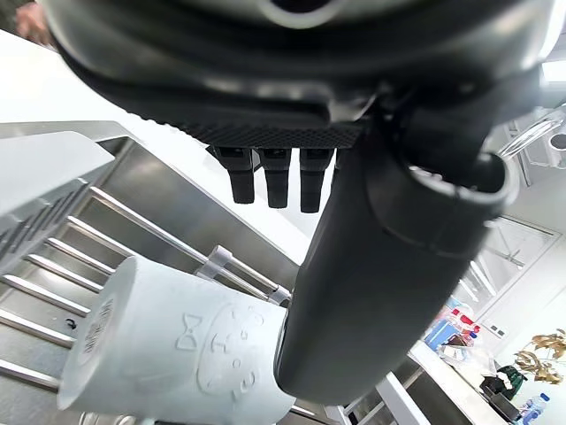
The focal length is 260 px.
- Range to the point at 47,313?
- 15.4 cm
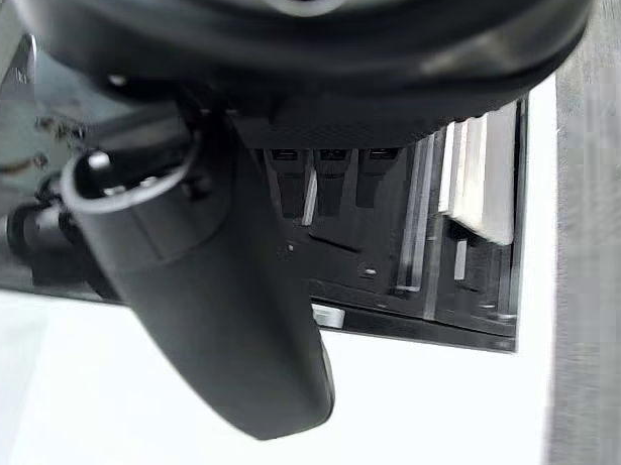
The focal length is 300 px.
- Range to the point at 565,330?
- 50.0 cm
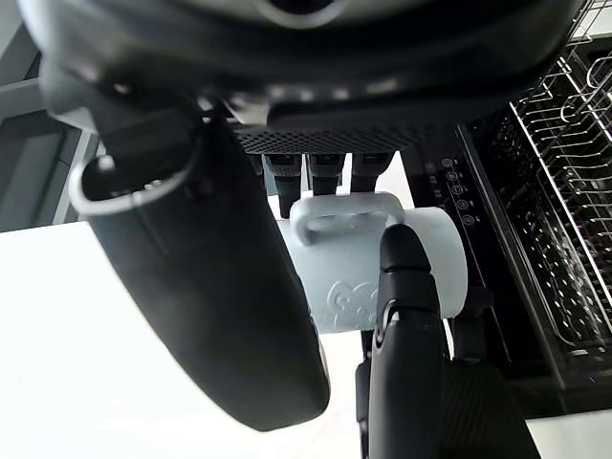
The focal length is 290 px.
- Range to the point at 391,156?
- 11.4 cm
